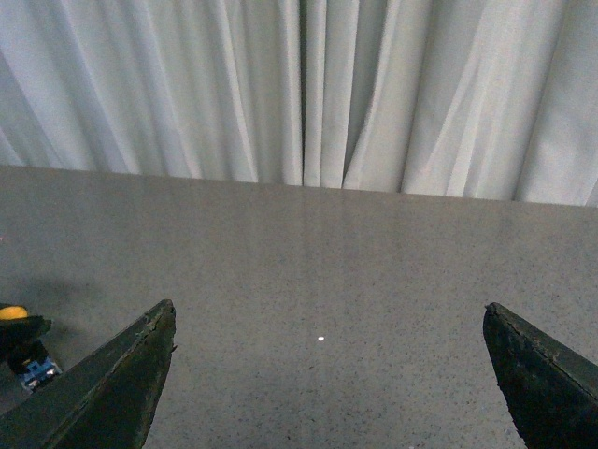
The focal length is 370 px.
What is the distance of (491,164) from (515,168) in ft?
0.141

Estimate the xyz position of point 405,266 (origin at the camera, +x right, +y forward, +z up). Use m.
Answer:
(0.139, 0.485, -0.049)

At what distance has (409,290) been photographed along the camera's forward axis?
44.5 cm

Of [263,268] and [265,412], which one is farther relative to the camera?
[263,268]

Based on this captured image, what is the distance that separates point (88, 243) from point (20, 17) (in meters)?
0.445

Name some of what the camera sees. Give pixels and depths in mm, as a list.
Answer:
- curtain (299, 94): 590 mm

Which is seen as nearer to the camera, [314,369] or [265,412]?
[265,412]

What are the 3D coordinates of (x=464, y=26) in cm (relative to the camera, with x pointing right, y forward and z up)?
(20.9, 46.5, 25.5)

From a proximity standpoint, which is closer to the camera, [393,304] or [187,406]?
[187,406]

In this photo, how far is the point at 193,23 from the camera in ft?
1.956

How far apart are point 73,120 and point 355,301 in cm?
69.5

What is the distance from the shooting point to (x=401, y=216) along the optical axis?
0.591 meters

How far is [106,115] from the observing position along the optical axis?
70.4cm

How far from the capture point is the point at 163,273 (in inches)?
19.09

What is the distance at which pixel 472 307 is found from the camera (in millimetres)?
417

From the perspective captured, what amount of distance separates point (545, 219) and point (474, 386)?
1.176 ft

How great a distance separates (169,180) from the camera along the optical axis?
2.410 feet

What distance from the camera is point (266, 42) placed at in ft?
1.880
